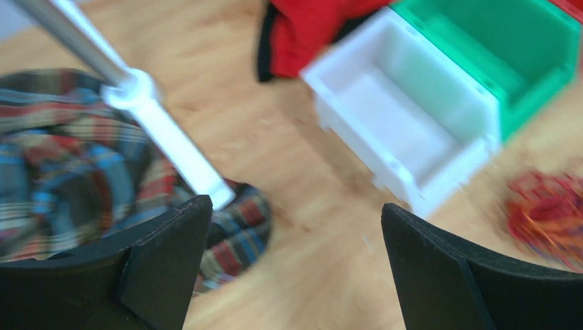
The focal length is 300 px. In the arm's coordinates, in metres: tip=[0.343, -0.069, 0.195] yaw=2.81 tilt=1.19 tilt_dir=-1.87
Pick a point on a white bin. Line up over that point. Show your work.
White bin: at (408, 109)
Going straight down, the gripper lands at: (309, 237)
Error right in the image ≈ 0.116 m
Error up in the image ≈ 0.150 m
Image right, in the arm's axes = (cos(yaw), sin(yaw)) = (cos(2.81), sin(2.81)) = (-0.946, 0.326)
Image up, in the arm's axes = (-sin(yaw), cos(yaw)) = (-0.326, -0.946)
Move = error right × image right + error up × image up = 0.116 × (-0.946, 0.326) + 0.150 × (-0.326, -0.946) = (-0.159, -0.104) m
Goal = tip + move = (0.343, -0.069) + (-0.159, -0.104) = (0.184, -0.173) m
Length of the move = √((-0.159)² + (-0.104)²) = 0.190 m
Already lined up (within 0.02 m)? 0.190 ≥ 0.02, so no
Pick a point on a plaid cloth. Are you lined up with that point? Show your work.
Plaid cloth: at (90, 179)
Going straight down, the gripper lands at: (309, 237)
Error right in the image ≈ -0.212 m
Error up in the image ≈ 0.045 m
Image right, in the arm's axes = (cos(yaw), sin(yaw)) = (cos(2.81), sin(2.81)) = (-0.946, 0.326)
Image up, in the arm's axes = (-sin(yaw), cos(yaw)) = (-0.326, -0.946)
Move = error right × image right + error up × image up = -0.212 × (-0.946, 0.326) + 0.045 × (-0.326, -0.946) = (0.186, -0.112) m
Goal = tip + move = (0.343, -0.069) + (0.186, -0.112) = (0.529, -0.181) m
Length of the move = √(0.186² + (-0.112)²) = 0.217 m
Lined up (within 0.02 m)? 0.217 ≥ 0.02, so no
